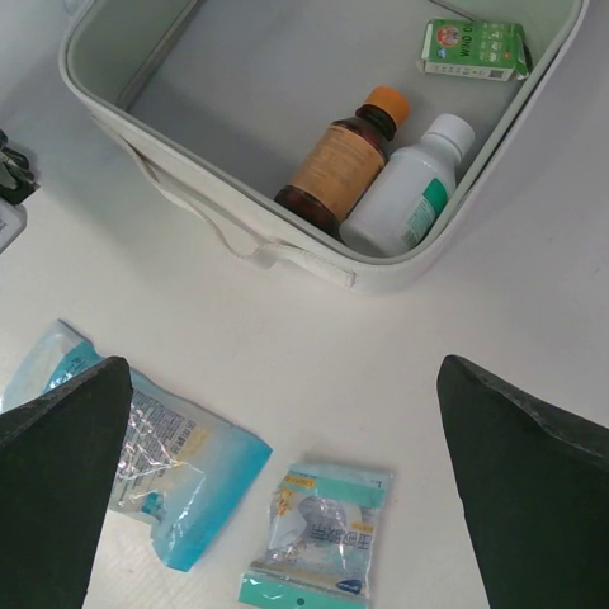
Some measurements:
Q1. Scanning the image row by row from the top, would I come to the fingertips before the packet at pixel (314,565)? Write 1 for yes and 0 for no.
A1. 1.

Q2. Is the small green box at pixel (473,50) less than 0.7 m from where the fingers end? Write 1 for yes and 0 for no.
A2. 1

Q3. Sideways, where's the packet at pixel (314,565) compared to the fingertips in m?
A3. 0.016 m right.

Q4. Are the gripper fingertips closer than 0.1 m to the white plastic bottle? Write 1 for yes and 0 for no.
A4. 0

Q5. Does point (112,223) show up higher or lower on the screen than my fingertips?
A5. Higher.

